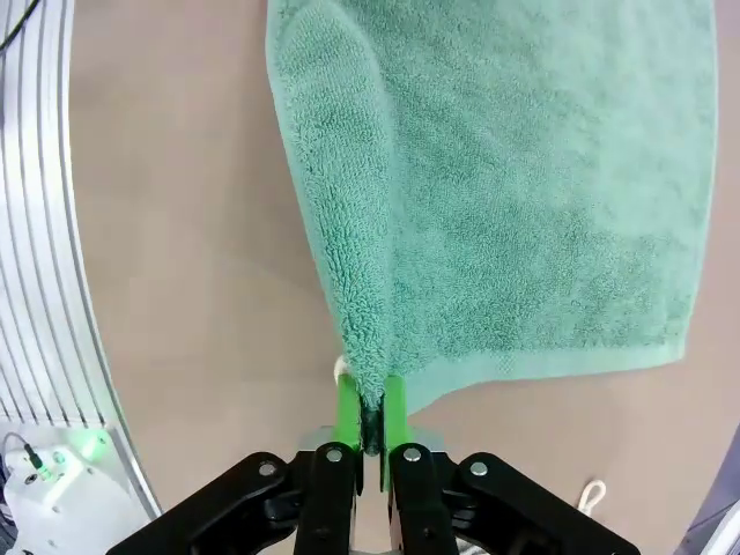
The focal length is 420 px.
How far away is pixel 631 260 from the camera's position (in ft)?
0.733

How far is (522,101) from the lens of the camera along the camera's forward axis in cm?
19.0

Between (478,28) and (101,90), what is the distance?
0.213 metres

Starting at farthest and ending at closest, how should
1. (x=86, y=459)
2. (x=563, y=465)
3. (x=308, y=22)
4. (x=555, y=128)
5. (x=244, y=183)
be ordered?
(x=86, y=459), (x=563, y=465), (x=244, y=183), (x=555, y=128), (x=308, y=22)

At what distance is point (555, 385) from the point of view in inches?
10.70

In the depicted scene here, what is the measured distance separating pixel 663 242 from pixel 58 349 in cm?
56.7

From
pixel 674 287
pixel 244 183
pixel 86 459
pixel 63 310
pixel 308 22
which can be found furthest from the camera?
pixel 86 459

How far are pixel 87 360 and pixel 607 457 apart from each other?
52.3 centimetres

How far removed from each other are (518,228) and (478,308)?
48mm

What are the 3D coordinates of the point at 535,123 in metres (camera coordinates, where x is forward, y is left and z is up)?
(0.194, -0.084, 0.084)

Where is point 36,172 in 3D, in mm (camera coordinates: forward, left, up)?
(317, 344, 116)

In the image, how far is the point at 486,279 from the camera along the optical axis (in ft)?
0.709

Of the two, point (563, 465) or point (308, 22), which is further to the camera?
point (563, 465)

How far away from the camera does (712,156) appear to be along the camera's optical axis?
21.2cm

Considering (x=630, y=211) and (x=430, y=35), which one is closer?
(x=430, y=35)

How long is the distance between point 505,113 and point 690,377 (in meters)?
0.289

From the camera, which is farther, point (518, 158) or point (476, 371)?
point (476, 371)

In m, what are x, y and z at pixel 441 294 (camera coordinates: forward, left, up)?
(0.214, -0.035, -0.004)

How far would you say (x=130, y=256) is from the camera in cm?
22.0

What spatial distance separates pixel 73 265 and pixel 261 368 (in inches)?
10.44

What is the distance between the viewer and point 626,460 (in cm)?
30.7

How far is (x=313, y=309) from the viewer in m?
0.239

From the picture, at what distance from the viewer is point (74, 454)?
0.388 meters
